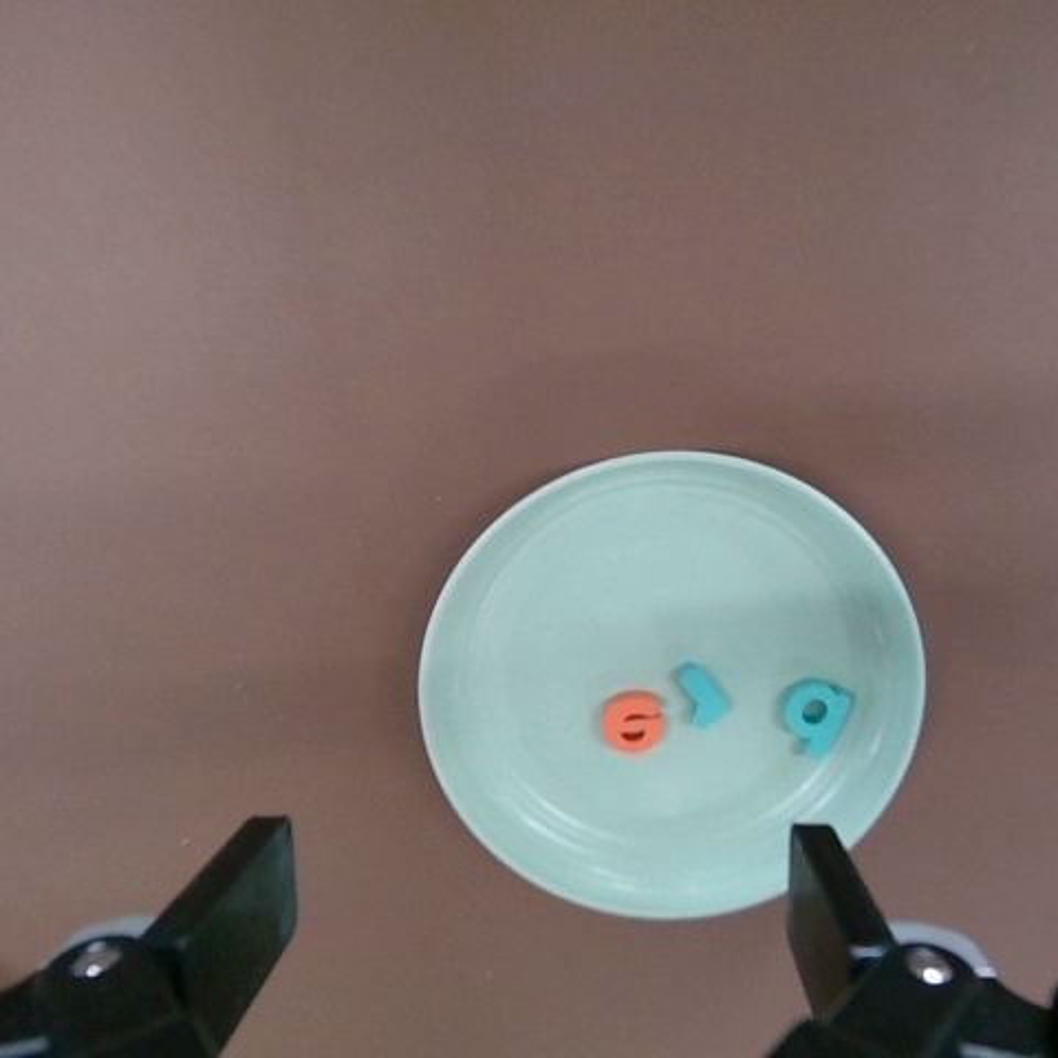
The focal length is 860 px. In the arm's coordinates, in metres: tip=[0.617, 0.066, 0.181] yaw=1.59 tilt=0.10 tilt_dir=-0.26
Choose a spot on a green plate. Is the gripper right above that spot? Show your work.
Green plate: pixel (556, 607)
Going straight down, the gripper lands at: (586, 582)
Gap right in the picture ≈ -0.013 m
Gap up in the picture ≈ -0.011 m
Picture right, in the arm's axes = (cos(yaw), sin(yaw)) = (cos(1.59), sin(1.59)) = (-0.019, 1.000)
Picture up, in the arm's axes = (-sin(yaw), cos(yaw)) = (-1.000, -0.019)
Move = gap right × picture right + gap up × picture up = -0.013 × (-0.019, 1.000) + (-0.011) × (-1.000, -0.019) = (0.011, -0.013) m
Target = tip + move = (0.617, 0.066) + (0.011, -0.013) = (0.628, 0.053) m
Length of the move = √(0.011² + (-0.013)²) = 0.017 m
Lined up (within 0.02 m)? 0.017 < 0.02, so yes
